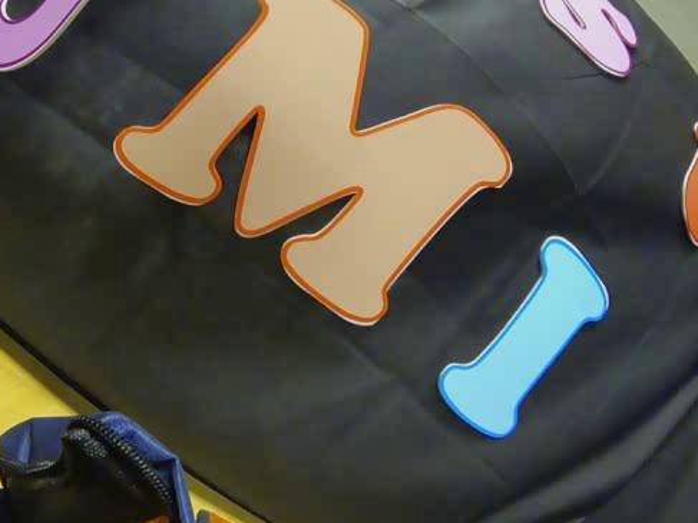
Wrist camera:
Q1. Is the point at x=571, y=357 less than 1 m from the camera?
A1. Yes.

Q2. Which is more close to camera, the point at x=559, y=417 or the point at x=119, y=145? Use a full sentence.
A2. Depth-wise, of the point at x=559, y=417 and the point at x=119, y=145, the nearer is the point at x=119, y=145.

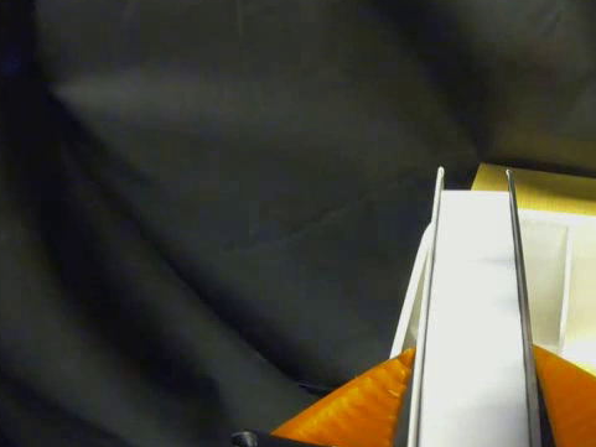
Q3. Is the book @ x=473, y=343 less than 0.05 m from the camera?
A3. No.

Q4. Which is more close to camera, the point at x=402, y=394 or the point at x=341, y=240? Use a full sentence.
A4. Depth-wise, of the point at x=402, y=394 and the point at x=341, y=240, the nearer is the point at x=402, y=394.

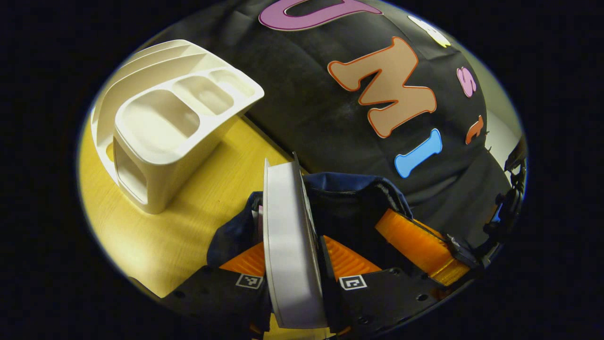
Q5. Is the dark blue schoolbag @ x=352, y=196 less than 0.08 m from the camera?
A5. No.

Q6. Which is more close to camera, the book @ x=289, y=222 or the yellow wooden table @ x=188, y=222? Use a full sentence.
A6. Depth-wise, of the book @ x=289, y=222 and the yellow wooden table @ x=188, y=222, the nearer is the book.

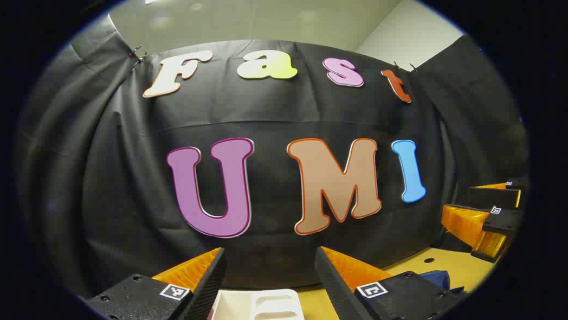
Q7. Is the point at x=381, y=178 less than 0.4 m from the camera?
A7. No.

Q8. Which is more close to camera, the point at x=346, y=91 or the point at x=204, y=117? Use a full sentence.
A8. Depth-wise, of the point at x=346, y=91 and the point at x=204, y=117, the nearer is the point at x=204, y=117.

